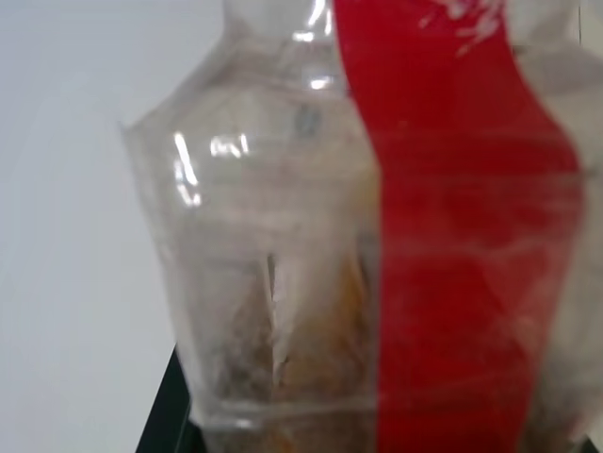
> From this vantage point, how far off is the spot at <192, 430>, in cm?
6.4 cm
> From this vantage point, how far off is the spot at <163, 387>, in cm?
7.1 cm
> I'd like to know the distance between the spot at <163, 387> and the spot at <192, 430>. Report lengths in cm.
1.1 cm
